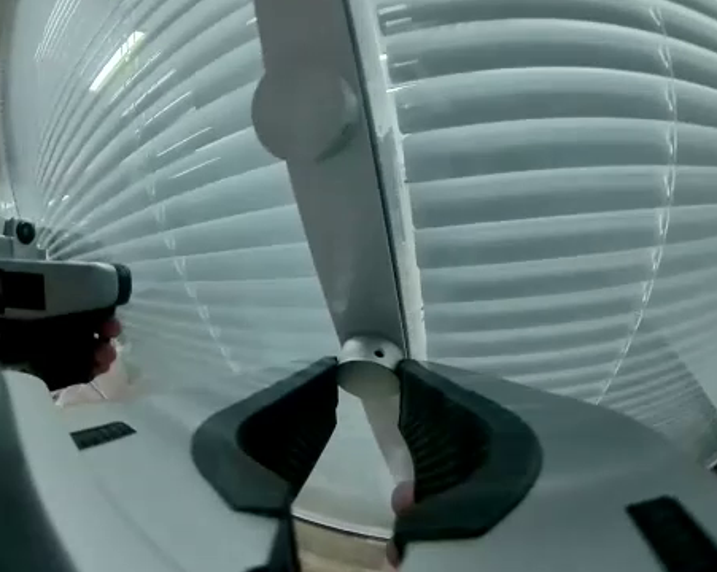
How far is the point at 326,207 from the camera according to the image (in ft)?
0.289

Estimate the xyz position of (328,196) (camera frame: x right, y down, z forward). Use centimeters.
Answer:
(-1.2, -3.4, 8.5)

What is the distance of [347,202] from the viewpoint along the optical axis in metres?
0.085

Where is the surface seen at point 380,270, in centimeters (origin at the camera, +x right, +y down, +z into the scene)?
(0.9, -0.6, 9.6)

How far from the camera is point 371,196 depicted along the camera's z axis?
0.082 meters

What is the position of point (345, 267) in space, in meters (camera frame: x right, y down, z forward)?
(-0.005, -0.007, 0.098)

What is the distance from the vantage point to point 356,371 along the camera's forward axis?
10.4 cm

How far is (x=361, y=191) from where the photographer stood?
81 millimetres

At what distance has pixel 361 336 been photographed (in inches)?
4.32

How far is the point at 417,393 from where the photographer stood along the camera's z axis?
91 mm

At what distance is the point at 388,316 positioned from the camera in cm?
10.3

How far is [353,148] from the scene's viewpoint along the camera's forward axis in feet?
0.238
